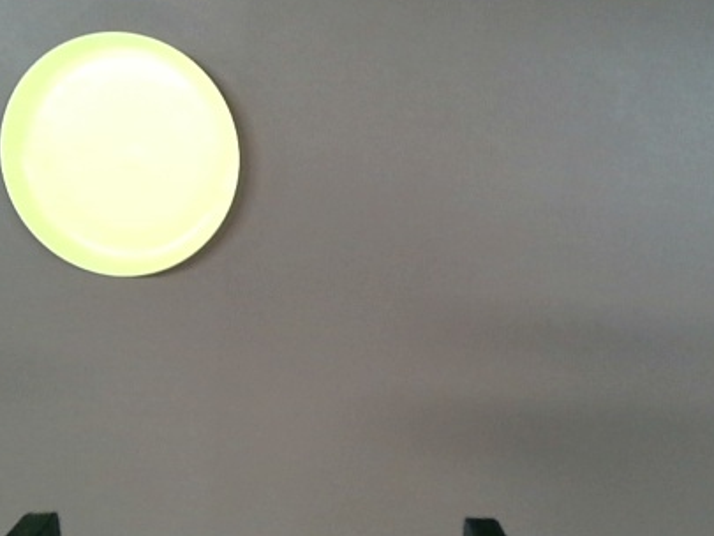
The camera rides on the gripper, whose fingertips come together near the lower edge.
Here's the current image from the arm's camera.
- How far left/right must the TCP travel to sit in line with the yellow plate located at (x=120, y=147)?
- Left by 138 millimetres
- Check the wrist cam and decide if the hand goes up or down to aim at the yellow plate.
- Up
